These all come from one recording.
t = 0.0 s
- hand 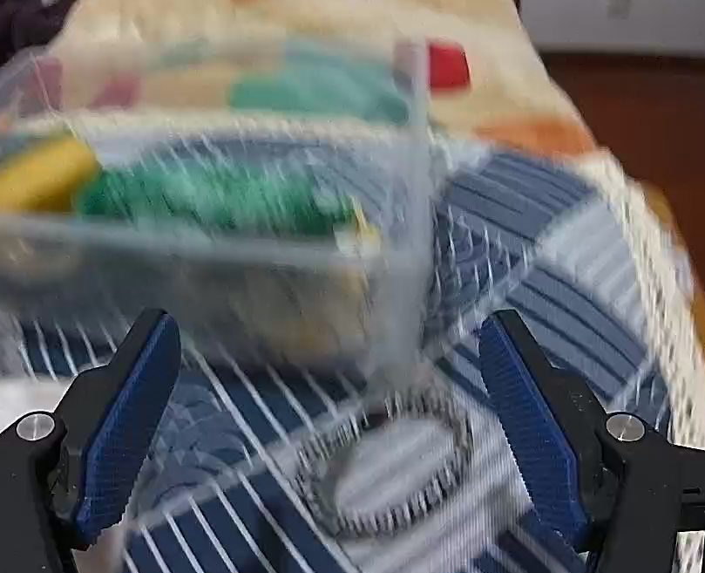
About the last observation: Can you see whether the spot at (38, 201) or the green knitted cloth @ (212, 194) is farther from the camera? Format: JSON {"answer": "spot at (38, 201)"}
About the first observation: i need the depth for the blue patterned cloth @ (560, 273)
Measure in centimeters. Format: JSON {"answer_cm": 23.2}
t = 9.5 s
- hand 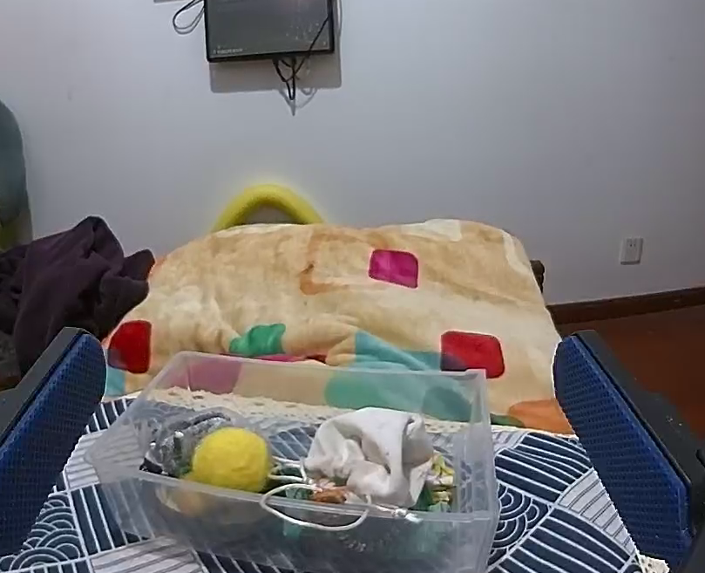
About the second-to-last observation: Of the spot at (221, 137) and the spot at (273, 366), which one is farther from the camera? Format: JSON {"answer": "spot at (221, 137)"}
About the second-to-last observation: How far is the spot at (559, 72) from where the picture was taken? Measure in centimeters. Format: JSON {"answer_cm": 162.2}
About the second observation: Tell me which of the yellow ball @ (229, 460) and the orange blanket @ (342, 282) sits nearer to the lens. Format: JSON {"answer": "yellow ball"}
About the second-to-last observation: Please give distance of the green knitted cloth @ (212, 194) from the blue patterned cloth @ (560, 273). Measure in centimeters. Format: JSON {"answer_cm": 15.6}
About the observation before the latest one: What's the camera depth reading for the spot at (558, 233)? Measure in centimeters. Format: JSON {"answer_cm": 24.6}
